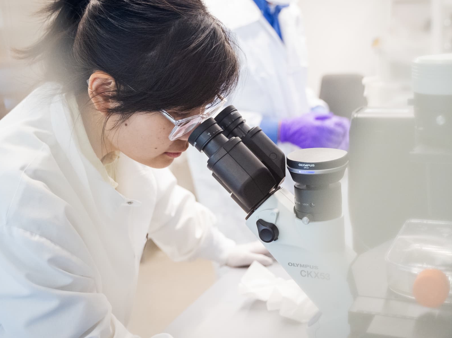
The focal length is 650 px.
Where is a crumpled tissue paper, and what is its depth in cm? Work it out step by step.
Position in the image: (277, 293)
Edge pixels: (244, 274), (313, 314)
Size in the image = √((313 - 244)² + (314 - 274)²) = 80 px
Physical size ≈ 11.4 cm
Distance from the camera = focal length · physical size / size in the image = 650 · 11.4 / 80 = 92.6 cm
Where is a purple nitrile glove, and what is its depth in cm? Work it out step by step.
Position in the image: (314, 130)
Edge pixels: (279, 131), (349, 129)
Size in the image = √((349 - 279)² + (131 - 129)²) = 70 px
Physical size ≈ 15.9 cm
Distance from the camera = focal length · physical size / size in the image = 650 · 15.9 / 70 = 147.6 cm
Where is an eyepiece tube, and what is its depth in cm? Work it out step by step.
Position in the image: (233, 165)
Edge pixels: (199, 126), (264, 198)
Size in the image = √((264 - 199)² + (198 - 126)²) = 97 px
Physical size ≈ 11.8 cm
Distance from the camera = focal length · physical size / size in the image = 650 · 11.8 / 97 = 79.1 cm
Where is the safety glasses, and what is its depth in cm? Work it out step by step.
Position in the image: (192, 120)
Edge pixels: (169, 134), (226, 100)
Size in the image = √((226 - 169)² + (134 - 100)²) = 66 px
Physical size ≈ 8.9 cm
Distance from the camera = focal length · physical size / size in the image = 650 · 8.9 / 66 = 87.7 cm
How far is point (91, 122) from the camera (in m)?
0.94
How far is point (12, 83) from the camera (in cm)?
97.4
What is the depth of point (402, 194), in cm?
96.6
